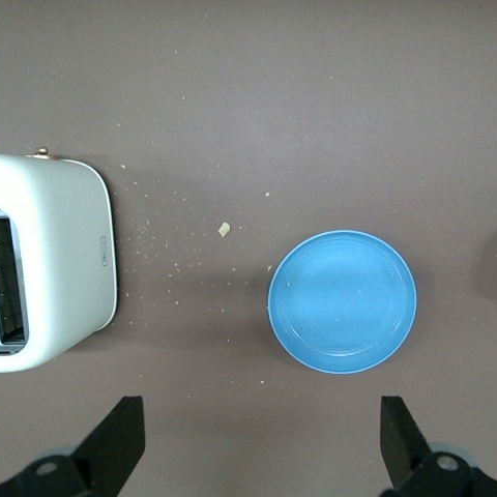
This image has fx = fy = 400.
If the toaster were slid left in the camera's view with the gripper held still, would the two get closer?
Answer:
No.
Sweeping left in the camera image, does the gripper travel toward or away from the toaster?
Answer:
Toward.
